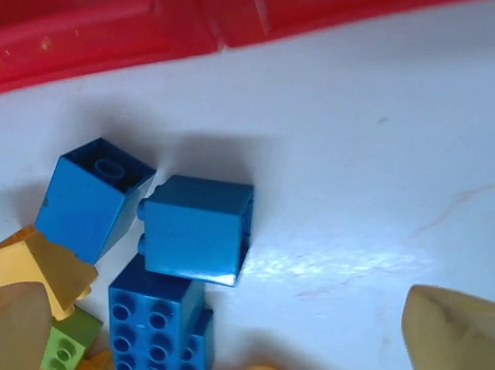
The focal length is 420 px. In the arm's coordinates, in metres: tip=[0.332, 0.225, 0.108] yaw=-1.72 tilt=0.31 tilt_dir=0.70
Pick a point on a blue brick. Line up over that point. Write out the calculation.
Blue brick: at (99, 183)
Going straight down, the gripper lands at: (277, 182)
Error right in the picture ≈ -0.066 m
Error up in the picture ≈ 0.004 m
Picture right, in the arm's axes = (cos(yaw), sin(yaw)) = (cos(-1.72), sin(-1.72)) = (-0.149, -0.989)
Picture up, in the arm's axes = (-sin(yaw), cos(yaw)) = (0.989, -0.149)
Move = error right × picture right + error up × picture up = -0.066 × (-0.149, -0.989) + 0.004 × (0.989, -0.149) = (0.014, 0.065) m
New position = tip + move = (0.332, 0.225) + (0.014, 0.065) = (0.346, 0.290) m
Distance to move = √(0.014² + 0.065²) = 0.066 m
Lined up before moving (within 0.02 m)? 0.066 ≥ 0.02, so no
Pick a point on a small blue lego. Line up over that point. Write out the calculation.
Small blue lego: at (197, 219)
Going straight down, the gripper lands at: (277, 182)
Error right in the picture ≈ -0.026 m
Error up in the picture ≈ -0.007 m
Picture right, in the arm's axes = (cos(yaw), sin(yaw)) = (cos(-1.72), sin(-1.72)) = (-0.149, -0.989)
Picture up, in the arm's axes = (-sin(yaw), cos(yaw)) = (0.989, -0.149)
Move = error right × picture right + error up × picture up = -0.026 × (-0.149, -0.989) + (-0.007) × (0.989, -0.149) = (-0.003, 0.027) m
New position = tip + move = (0.332, 0.225) + (-0.003, 0.027) = (0.329, 0.252) m
Distance to move = √((-0.003)² + 0.027²) = 0.027 m
Lined up before moving (within 0.02 m)? 0.027 ≥ 0.02, so no
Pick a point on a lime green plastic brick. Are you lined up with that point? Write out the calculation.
Lime green plastic brick: at (73, 333)
Going straight down, the gripper lands at: (277, 182)
Error right in the picture ≈ -0.100 m
Error up in the picture ≈ -0.086 m
Picture right, in the arm's axes = (cos(yaw), sin(yaw)) = (cos(-1.72), sin(-1.72)) = (-0.149, -0.989)
Picture up, in the arm's axes = (-sin(yaw), cos(yaw)) = (0.989, -0.149)
Move = error right × picture right + error up × picture up = -0.100 × (-0.149, -0.989) + (-0.086) × (0.989, -0.149) = (-0.070, 0.112) m
New position = tip + move = (0.332, 0.225) + (-0.070, 0.112) = (0.262, 0.337) m
Distance to move = √((-0.070)² + 0.112²) = 0.132 m
Lined up (within 0.02 m)? 0.132 ≥ 0.02, so no
